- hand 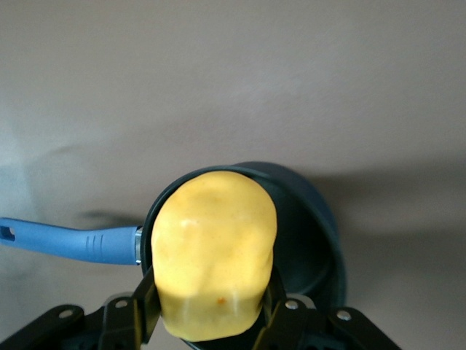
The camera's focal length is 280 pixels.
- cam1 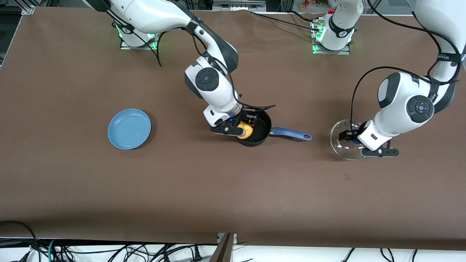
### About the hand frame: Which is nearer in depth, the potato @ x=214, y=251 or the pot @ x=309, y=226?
The potato

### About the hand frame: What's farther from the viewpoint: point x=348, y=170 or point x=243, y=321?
Point x=348, y=170

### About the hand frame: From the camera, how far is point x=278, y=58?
Approx. 26.5 cm

